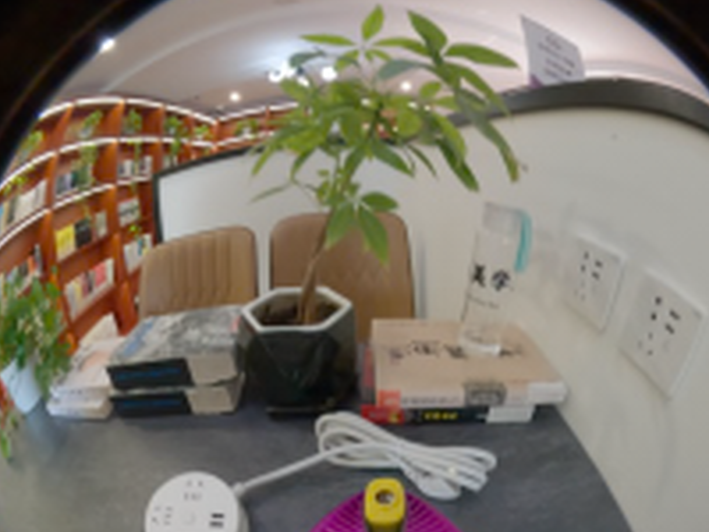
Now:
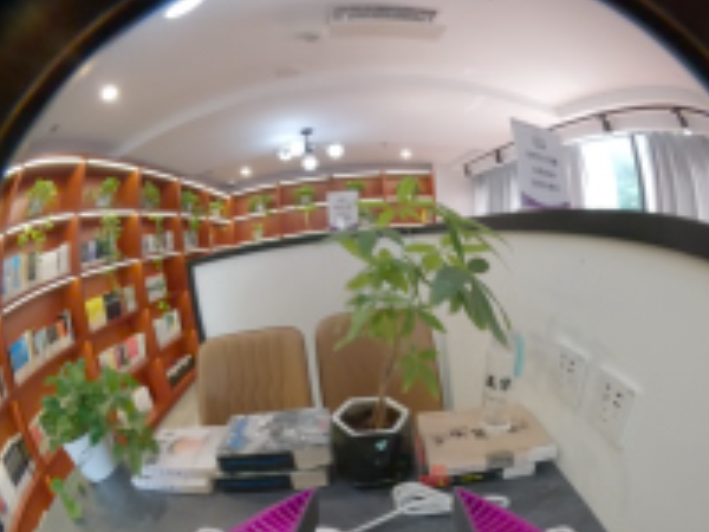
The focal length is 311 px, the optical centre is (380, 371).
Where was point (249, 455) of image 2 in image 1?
[138, 364]
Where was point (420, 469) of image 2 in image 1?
[363, 396]
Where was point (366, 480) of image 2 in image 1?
[283, 404]
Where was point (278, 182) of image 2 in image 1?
[267, 107]
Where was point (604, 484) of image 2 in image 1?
[635, 451]
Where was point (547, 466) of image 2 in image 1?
[551, 413]
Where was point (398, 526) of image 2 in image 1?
[318, 482]
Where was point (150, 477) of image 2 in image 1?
[59, 400]
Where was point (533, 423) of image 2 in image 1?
[532, 351]
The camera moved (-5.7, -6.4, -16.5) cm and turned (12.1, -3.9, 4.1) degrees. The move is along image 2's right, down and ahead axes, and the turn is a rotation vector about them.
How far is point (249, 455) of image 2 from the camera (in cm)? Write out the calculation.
Match in image 1: (138, 364)
Lens distortion: too large to triangulate
Depth ~ 46.9 cm
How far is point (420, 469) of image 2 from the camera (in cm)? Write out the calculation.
Match in image 1: (363, 396)
Lens distortion: small
Corrected for the turn = (363, 396) rotated by (-12.1, 3.9, -4.1) degrees = (388, 465)
Disparity in x = 388 - 420 = -32 px
Pixels from centre = 388 - 380 = 8 px
Depth = (focal length * move right - pixels from centre * move ahead) / disparity = (311 * (-5.7) - 8 * (-16.5)) / (-32) = (-1772.7 - (-132)) / (-32) = -1640.7 / (-32) = 51.3 cm
